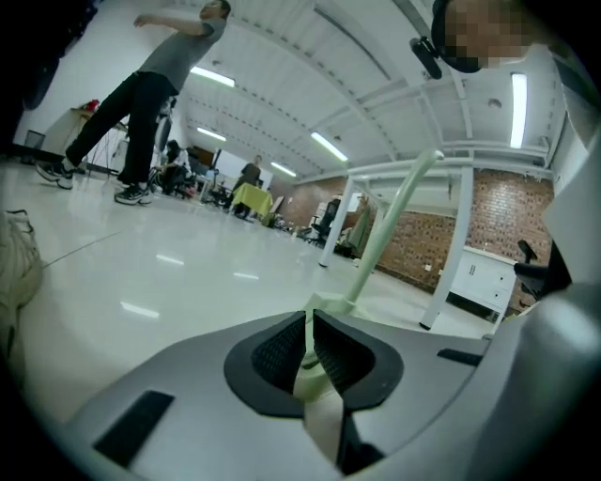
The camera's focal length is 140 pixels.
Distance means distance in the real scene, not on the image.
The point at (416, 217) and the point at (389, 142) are 1.85 metres apart.
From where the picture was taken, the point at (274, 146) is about 4.68 metres away.
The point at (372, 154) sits 3.35 metres from the camera.
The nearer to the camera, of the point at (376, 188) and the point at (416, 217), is the point at (376, 188).
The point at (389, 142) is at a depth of 2.61 metres.
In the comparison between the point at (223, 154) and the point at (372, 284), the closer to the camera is the point at (372, 284).
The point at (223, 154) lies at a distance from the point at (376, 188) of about 6.93 metres.
